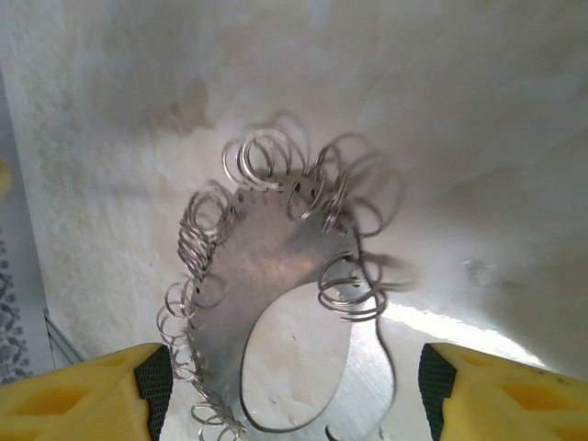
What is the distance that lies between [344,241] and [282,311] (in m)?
0.05

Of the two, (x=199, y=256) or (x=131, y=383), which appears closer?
(x=131, y=383)

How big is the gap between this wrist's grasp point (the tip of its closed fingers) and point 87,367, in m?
0.05

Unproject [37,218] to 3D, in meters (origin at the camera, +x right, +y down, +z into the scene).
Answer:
(-0.382, -0.009, 0.532)

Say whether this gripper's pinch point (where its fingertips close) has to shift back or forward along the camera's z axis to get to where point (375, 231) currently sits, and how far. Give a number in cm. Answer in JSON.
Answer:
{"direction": "forward", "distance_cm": 3.2}

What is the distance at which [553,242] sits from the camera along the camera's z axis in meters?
0.09

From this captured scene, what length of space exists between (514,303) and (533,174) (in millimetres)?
35

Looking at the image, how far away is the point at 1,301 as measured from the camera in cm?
58.0

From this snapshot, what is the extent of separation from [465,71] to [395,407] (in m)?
0.12

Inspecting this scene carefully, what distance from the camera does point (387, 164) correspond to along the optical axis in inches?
4.62

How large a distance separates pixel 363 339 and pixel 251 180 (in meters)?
0.08

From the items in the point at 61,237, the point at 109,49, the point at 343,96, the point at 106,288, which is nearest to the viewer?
the point at 343,96

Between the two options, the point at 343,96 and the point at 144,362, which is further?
the point at 343,96

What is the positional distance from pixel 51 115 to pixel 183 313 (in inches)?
11.42

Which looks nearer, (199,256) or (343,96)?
(343,96)

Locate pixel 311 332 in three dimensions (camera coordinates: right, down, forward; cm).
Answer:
(0.8, 4.7, 15.6)

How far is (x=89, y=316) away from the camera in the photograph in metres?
0.41

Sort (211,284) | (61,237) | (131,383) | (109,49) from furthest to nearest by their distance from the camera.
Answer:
(61,237) → (109,49) → (211,284) → (131,383)

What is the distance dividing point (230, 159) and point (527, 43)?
0.413 ft

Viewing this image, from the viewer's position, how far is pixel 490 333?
0.10 meters

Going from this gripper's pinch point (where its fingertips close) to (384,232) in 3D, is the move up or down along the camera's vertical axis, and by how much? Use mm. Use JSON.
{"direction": "up", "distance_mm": 32}

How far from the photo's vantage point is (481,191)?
0.10m

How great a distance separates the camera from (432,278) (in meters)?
0.11

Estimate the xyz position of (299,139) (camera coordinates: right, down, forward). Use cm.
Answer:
(0.2, -3.3, 14.2)

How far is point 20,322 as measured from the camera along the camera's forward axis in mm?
603

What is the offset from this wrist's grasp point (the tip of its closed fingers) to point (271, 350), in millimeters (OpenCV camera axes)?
(-12, 27, 86)

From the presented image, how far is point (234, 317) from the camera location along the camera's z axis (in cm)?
19.8
